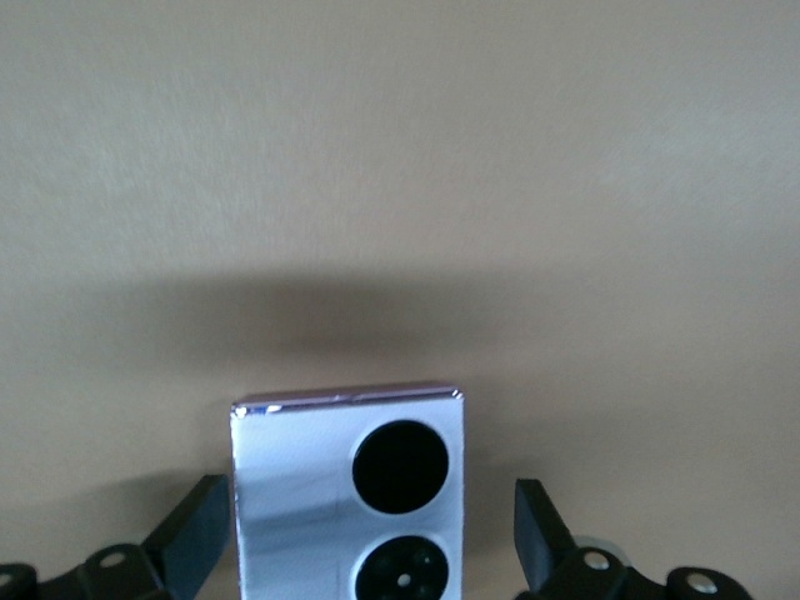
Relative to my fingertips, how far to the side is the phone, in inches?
left 0.3 inches
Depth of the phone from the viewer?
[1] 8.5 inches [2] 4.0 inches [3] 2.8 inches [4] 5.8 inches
4
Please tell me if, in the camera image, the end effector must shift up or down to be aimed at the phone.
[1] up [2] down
1
